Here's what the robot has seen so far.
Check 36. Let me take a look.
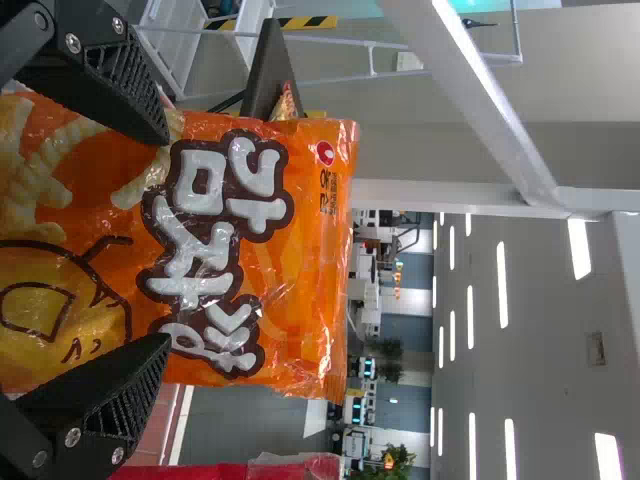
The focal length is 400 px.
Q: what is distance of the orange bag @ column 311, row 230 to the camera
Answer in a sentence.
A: I'd estimate 8.2 in.
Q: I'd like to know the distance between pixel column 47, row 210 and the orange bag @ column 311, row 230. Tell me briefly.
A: Somewhere around 4.6 in.
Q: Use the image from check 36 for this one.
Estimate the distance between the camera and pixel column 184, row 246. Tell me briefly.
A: Roughly 7.0 in.
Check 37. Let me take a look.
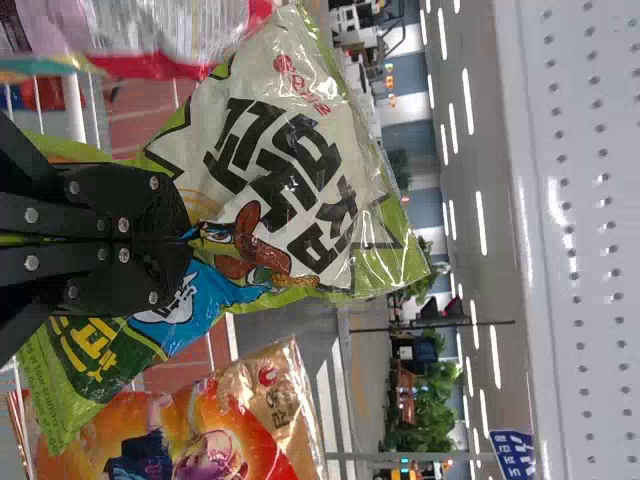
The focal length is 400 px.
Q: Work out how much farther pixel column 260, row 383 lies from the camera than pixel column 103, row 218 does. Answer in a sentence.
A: It's 5.8 in deeper.
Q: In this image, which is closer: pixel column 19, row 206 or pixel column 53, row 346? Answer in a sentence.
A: Pixel column 19, row 206 is nearer the lens.
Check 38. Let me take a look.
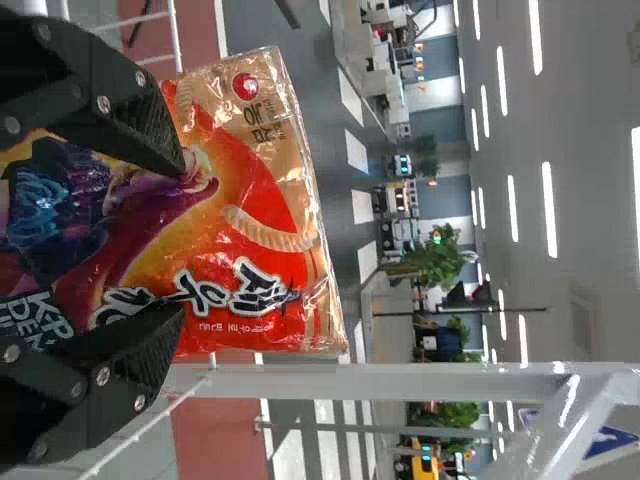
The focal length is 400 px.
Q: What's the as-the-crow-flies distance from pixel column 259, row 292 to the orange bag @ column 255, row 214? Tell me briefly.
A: roughly 1.3 in
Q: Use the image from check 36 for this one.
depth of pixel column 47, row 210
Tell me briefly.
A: 6.2 in, roughly.
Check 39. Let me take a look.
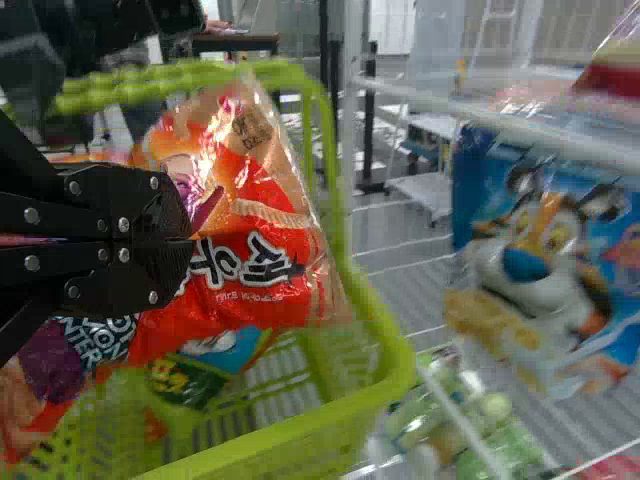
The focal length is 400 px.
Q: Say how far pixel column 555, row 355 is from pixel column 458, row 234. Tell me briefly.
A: About 6.9 in.
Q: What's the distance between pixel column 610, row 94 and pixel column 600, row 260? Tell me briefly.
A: 5.6 in
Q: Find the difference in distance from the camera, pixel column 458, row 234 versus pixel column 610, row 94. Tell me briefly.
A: Around 6.3 in, I think.
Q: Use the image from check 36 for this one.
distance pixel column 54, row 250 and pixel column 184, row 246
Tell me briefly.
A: Just about 2.0 in.
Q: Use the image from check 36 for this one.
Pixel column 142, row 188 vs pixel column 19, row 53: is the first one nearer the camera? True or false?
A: False
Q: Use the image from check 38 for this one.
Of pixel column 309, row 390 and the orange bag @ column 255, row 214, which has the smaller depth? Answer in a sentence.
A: That would be the orange bag @ column 255, row 214.
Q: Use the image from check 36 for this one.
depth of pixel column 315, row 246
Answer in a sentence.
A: Pixel column 315, row 246 sits about 8.4 in away.
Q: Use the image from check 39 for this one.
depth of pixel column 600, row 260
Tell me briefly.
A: 13.4 in.
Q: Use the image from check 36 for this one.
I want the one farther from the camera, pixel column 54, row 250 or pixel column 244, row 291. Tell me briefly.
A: pixel column 244, row 291
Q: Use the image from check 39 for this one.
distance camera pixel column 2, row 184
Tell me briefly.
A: Around 4.1 in.
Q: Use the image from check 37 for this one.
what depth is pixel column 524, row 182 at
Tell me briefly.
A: Estimated at 10.4 in.
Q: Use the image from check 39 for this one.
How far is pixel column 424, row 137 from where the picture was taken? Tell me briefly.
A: Around 122.4 in.
